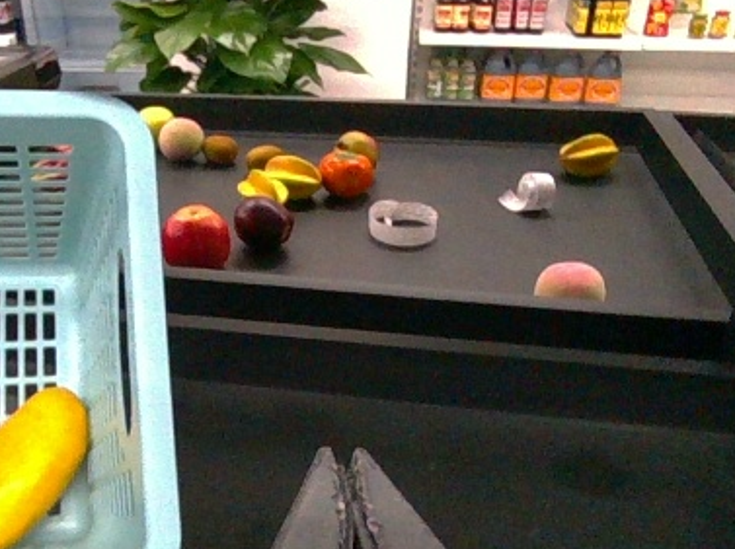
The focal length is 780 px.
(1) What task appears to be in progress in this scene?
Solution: Picking items into a basket
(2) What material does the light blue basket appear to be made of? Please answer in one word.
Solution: Plastic
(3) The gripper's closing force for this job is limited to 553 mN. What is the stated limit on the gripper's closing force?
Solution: 553 mN
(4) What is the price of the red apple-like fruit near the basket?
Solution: The price of that fruit cannot be determined from the photo.
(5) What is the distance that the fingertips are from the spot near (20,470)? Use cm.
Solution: 44.7 cm
